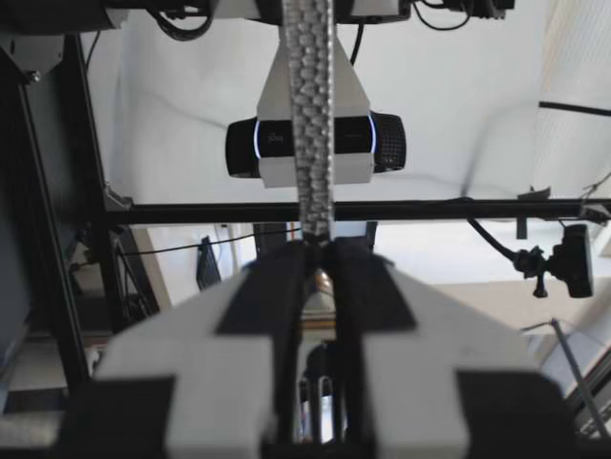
Query: Please tell me the depth of the spot at 123,278 as seen from the camera. (Unit: cm)
Result: It's roughly 81.6 centimetres from the lens.
Query: Of the spot at 251,216 and the spot at 75,355, which lies nearer to the camera?
Result: The spot at 75,355 is the nearer one.
Query: Estimate how far from the lens the spot at 22,96 is. (Unit: cm)
Result: Around 50.6 centimetres.
Query: How far does the camera sit from the spot at 166,140? (Unit: cm)
Result: Maybe 80.2 centimetres.
